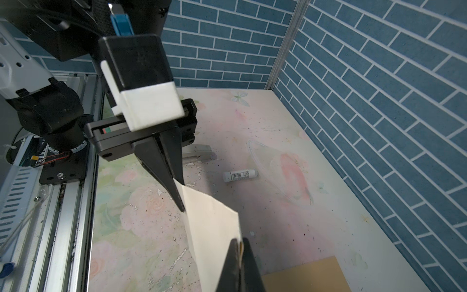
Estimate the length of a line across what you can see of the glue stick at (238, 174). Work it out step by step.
Actual size ≈ 10.4 cm
Endpoints: (223, 177), (258, 172)
Size in pixels = √((258 - 223)² + (177 - 172)²) = 35 px
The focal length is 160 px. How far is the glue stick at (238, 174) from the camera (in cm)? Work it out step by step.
Depth = focal length · actual size / size in pixels = 160 · 10.4 / 35 = 47.5 cm
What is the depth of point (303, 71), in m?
0.712
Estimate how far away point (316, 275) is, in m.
0.371
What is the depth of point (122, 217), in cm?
34.0
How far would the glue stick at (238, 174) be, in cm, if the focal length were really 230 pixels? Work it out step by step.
Depth = focal length · actual size / size in pixels = 230 · 10.4 / 35 = 68.3 cm
